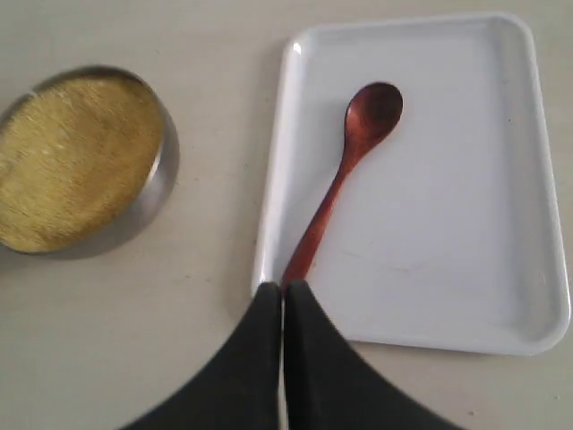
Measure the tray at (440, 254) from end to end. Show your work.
Real size ≈ 19.8 cm
Edges: (267, 184), (553, 184)
Apparent size = 553 - 267 = 286 px
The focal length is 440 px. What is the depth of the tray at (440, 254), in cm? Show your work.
Distance = focal length × real size / apparent size = 440 × 19.8 / 286 = 30.5 cm
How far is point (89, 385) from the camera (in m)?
0.31
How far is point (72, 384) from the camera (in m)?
0.31
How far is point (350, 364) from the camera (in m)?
0.08
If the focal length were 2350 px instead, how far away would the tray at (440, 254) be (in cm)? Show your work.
Distance = focal length × real size / apparent size = 2350 × 19.8 / 286 = 162.7 cm
